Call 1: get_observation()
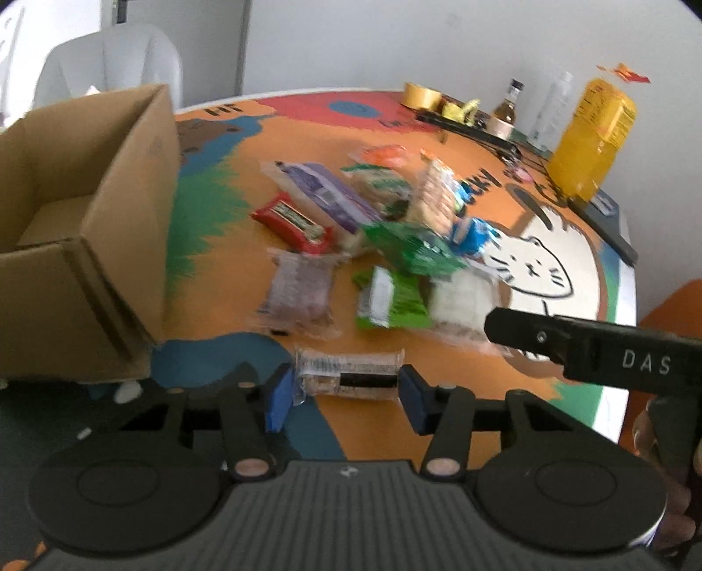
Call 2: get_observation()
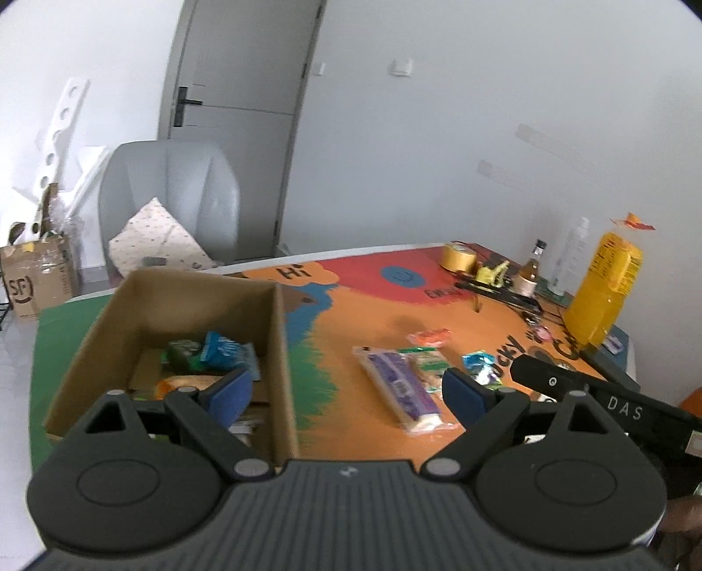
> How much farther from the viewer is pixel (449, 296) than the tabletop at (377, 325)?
approximately 14.3 cm
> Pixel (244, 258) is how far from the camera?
approximately 218.4 cm
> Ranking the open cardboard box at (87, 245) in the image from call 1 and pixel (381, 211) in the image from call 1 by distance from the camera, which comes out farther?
pixel (381, 211) in the image from call 1
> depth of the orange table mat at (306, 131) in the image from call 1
approximately 39.6 cm
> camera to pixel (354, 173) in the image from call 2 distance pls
approximately 156.5 cm
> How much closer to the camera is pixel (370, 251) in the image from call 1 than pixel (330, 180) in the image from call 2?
149.6 cm
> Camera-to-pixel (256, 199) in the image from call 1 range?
approximately 27.3 cm
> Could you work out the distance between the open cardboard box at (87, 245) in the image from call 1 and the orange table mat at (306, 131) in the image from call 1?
approximately 37.4 cm
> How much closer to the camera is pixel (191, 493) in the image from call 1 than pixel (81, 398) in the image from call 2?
11.4 cm
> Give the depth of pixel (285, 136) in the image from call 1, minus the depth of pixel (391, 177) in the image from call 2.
-101.1 cm
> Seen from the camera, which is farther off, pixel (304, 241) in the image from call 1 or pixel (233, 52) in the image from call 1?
pixel (233, 52) in the image from call 1
